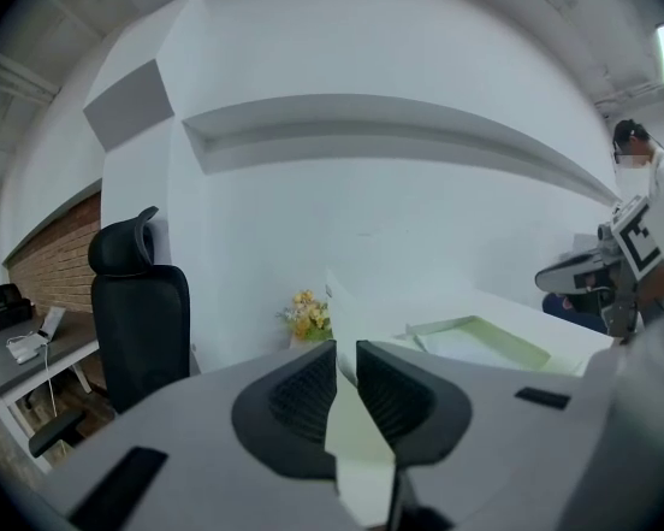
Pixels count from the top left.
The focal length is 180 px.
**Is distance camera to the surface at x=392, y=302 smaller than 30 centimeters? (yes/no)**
No.

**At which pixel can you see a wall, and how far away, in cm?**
x=374, y=224, 63.3 centimeters

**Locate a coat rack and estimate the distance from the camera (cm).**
I don't see the coat rack anywhere in the frame.

